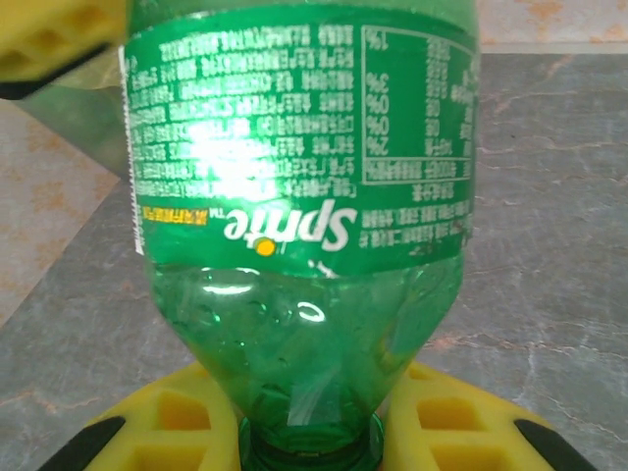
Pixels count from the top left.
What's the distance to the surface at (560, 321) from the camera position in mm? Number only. 282
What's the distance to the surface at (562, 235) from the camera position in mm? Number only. 313
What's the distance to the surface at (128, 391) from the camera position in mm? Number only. 392
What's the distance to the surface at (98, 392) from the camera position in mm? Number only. 405
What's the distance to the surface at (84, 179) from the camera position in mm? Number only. 634
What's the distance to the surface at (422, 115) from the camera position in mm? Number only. 51
